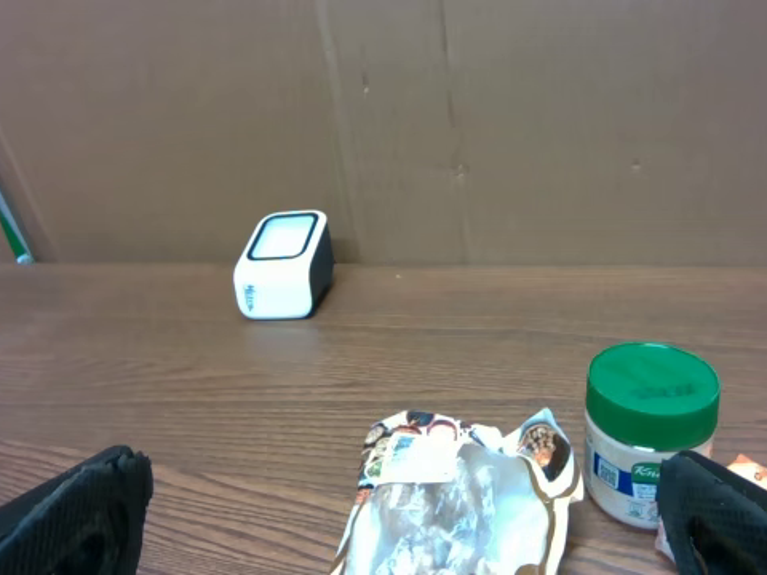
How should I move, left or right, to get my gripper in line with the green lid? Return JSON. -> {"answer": "right"}
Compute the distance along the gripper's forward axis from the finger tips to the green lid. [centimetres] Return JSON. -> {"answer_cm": 15.3}
